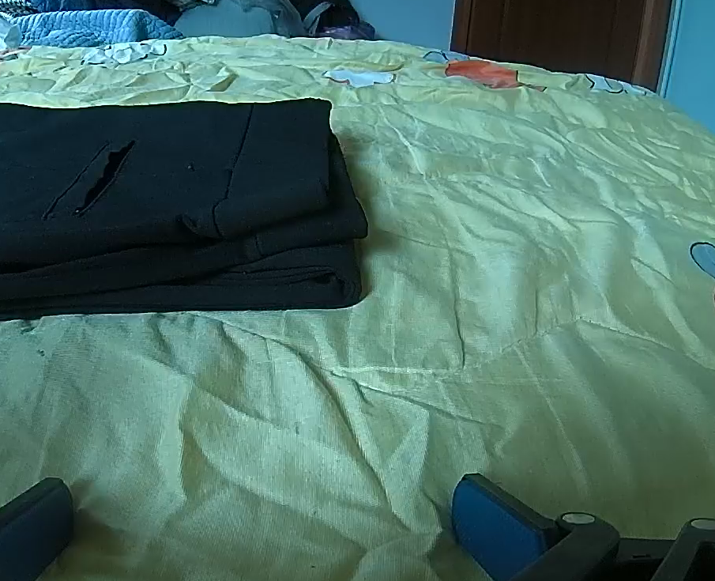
The spot at (198, 525) closer than the spot at (562, 488)? Answer yes or no. -> Yes.
the spot at (111, 361) further from lens than the spot at (603, 133)
Answer yes or no. -> No.
How far does the spot at (637, 101) lie from the point of view of this shot? -> In this image, the depth of the spot at (637, 101) is roughly 58.8 centimeters.
How far does the camera sit from the spot at (118, 82)? -> Along the camera's viewing axis, the spot at (118, 82) is 48.5 centimeters out.
From the spot at (288, 64), how far is the spot at (198, 525)? -> The Euclidean distance from the spot at (288, 64) to the spot at (198, 525) measures 50.3 centimeters.
Find the depth of the spot at (288, 64). -> From where the picture was taken, the spot at (288, 64) is about 54.9 centimeters away.
